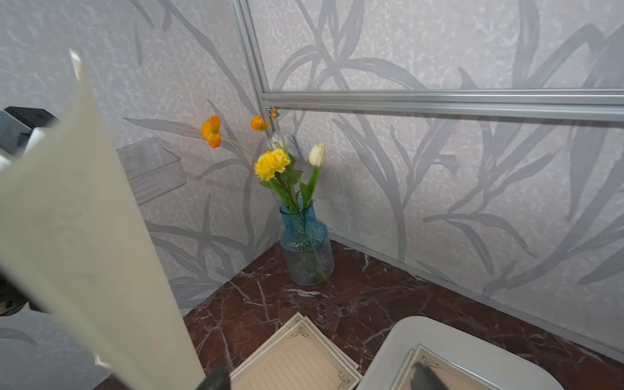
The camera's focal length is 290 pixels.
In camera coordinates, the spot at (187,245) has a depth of 0.759 meters.
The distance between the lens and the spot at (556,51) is 0.380 meters.
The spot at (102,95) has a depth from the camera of 0.581 meters.
